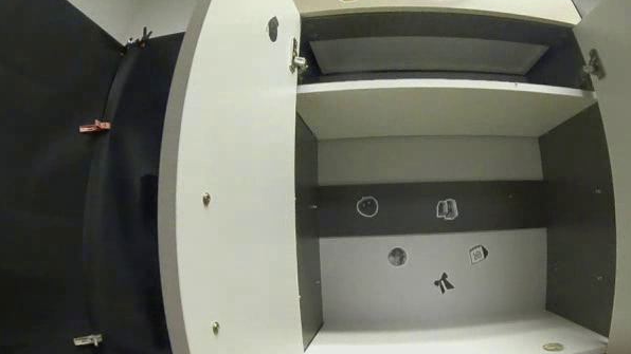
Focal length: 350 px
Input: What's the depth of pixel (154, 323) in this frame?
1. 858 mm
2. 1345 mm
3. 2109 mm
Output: 1.
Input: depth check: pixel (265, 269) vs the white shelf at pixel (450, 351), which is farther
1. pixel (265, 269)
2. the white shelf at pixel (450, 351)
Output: 2.
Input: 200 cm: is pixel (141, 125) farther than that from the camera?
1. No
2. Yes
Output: 1.
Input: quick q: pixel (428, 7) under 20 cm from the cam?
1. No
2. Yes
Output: 1.
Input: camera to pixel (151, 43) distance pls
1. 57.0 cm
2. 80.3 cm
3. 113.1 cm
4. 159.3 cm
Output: 3.
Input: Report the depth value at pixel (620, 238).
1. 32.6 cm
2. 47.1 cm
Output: 1.
